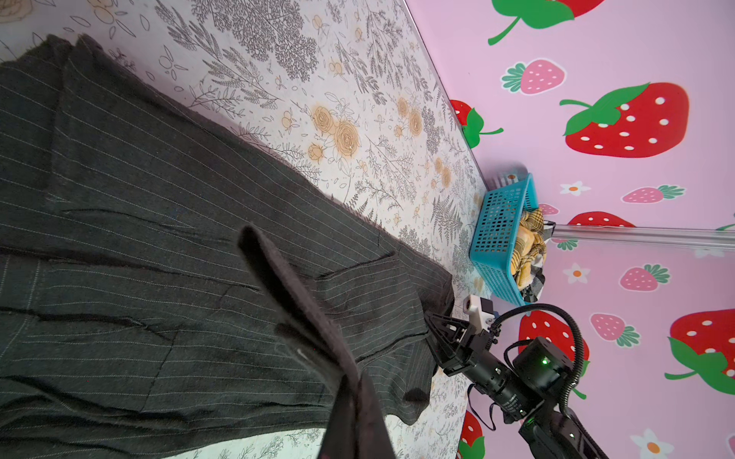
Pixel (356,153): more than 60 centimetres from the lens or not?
No.
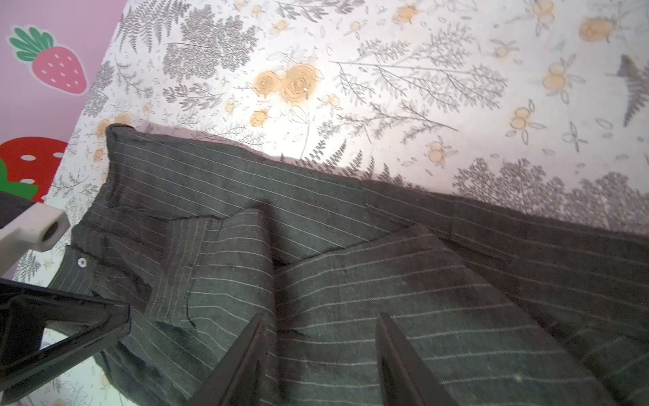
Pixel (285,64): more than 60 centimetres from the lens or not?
No.
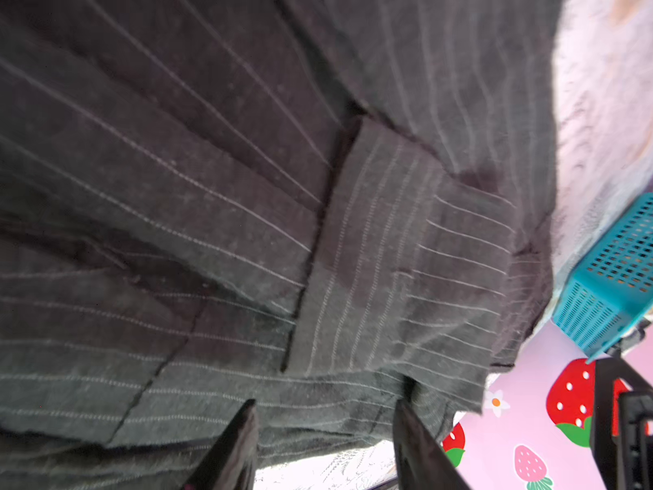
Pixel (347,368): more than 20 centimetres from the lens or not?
No.
